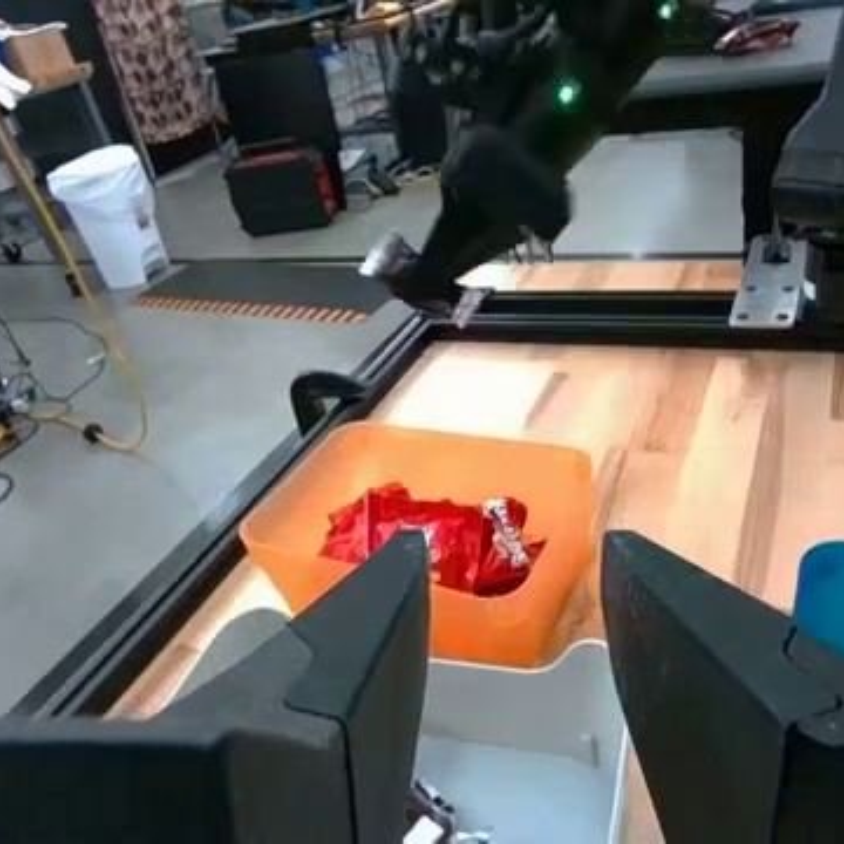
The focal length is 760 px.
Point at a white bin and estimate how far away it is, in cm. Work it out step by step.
Location: (99, 184)
Endpoints: (80, 236), (154, 199)
Apparent size = sqrt((154 - 80)^2 + (236 - 199)^2) = 83 px
Actual size: about 40.5 cm
Depth = focal length * actual size / apparent size = 760 * 40.5 / 83 = 370.8 cm
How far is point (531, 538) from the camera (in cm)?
47.3
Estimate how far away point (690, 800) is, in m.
0.076
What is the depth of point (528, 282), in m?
0.812
